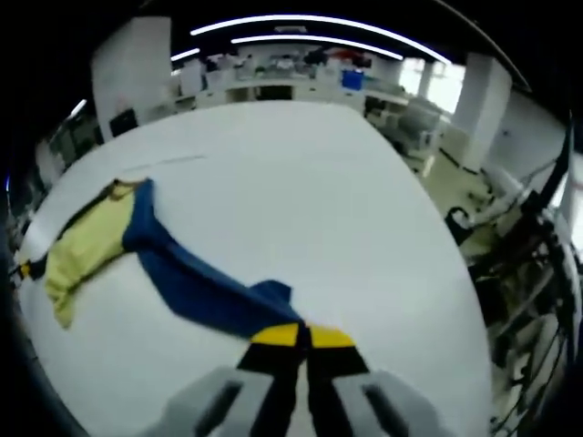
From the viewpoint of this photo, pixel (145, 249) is 0.187 meters away.
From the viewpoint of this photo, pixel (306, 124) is 0.499 meters away.
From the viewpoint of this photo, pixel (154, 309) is 0.148 meters away.
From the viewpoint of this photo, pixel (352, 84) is 1.688 meters away.
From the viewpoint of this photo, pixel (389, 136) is 1.635 meters away.
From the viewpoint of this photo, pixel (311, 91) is 1.674 meters away.
